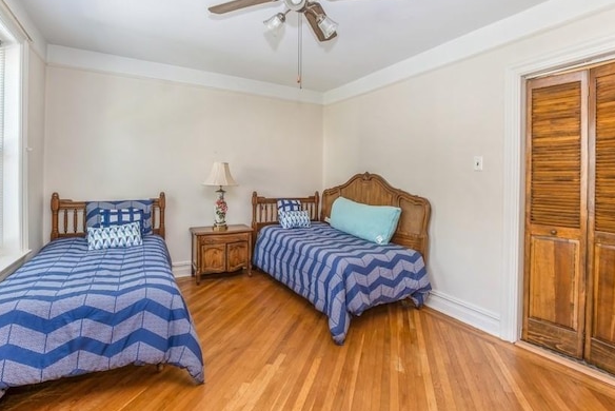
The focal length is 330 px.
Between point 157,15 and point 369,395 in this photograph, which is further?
point 157,15

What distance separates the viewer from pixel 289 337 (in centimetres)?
243

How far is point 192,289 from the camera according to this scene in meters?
3.42

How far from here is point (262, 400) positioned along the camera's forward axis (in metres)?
1.74

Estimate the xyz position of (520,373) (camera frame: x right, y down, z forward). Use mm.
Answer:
(1302, 1024, 1991)

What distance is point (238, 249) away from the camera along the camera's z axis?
3731 millimetres

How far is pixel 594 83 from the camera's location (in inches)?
78.7

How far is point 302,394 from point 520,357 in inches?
58.7

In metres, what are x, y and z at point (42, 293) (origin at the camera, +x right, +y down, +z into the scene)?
(-1.37, 0.45, 1.73)

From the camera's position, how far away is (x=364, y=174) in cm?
377

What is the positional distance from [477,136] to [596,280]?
4.12ft

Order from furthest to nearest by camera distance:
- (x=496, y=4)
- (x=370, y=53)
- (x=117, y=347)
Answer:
(x=370, y=53), (x=496, y=4), (x=117, y=347)

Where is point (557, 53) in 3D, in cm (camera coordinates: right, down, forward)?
(161, -98, 208)

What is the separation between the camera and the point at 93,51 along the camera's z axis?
324cm

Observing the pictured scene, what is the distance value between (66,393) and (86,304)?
0.53 m

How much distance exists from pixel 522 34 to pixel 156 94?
3393mm

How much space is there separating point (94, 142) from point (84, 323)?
7.57 ft

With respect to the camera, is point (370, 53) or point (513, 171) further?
point (370, 53)

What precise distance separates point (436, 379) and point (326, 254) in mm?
1152

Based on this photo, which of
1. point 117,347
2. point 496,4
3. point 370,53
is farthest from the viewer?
point 370,53

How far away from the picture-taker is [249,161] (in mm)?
4136

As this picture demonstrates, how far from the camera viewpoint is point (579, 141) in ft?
6.80
